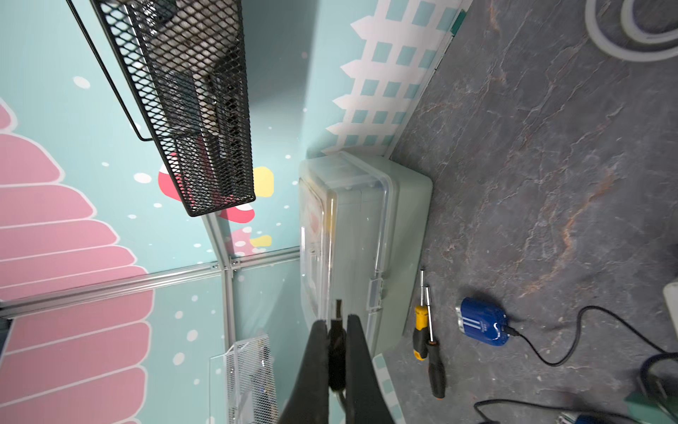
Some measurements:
Q: Farther one, the spot at (177, 225) or the spot at (188, 205)?
A: The spot at (177, 225).
Q: Say whether the spot at (198, 399) is located less than 1.1m from the camera that shot this. Reply YES or NO.
A: YES.
Q: Can you tell if the spot at (586, 143) is more than 0.15m away from the camera? Reply YES or NO.
A: YES.
Q: What's the distance to the spot at (513, 353) from the camera position (m)? No need to be exact.
A: 0.34m.
Q: Find which of the spot at (287, 302) and the spot at (449, 353) lies farther from the camera.
A: The spot at (287, 302).
Q: Could you work out the distance between the spot at (449, 353) and the spot at (198, 399) (m)? No need to be exact.
A: 0.63m.
